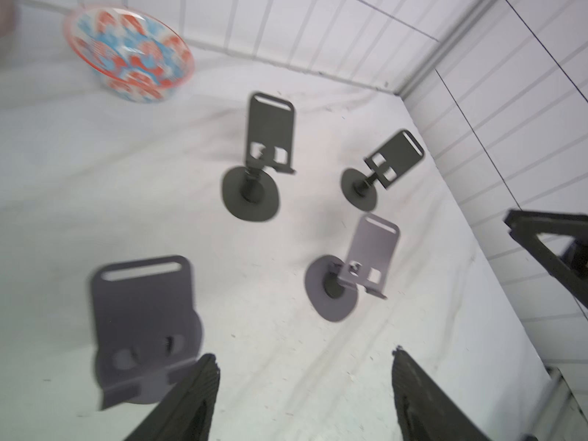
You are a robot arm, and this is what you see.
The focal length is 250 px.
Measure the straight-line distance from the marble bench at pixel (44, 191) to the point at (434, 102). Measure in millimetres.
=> 792 mm
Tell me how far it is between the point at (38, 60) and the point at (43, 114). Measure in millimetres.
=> 72 mm
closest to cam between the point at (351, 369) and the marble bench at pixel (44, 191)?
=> The marble bench at pixel (44, 191)
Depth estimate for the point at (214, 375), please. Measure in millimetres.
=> 89 mm
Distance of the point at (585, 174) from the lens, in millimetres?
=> 450 mm
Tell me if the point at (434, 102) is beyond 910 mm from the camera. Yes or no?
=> No
